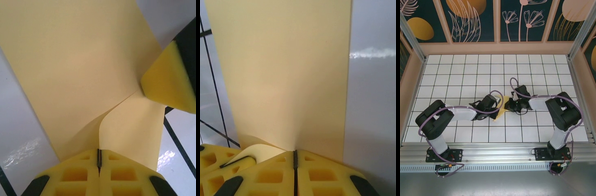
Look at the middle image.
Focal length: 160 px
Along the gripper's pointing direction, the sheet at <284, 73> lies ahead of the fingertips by 1.2 centimetres.
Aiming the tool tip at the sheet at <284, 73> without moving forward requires 0.6 centimetres to the left and 4.7 centimetres up.
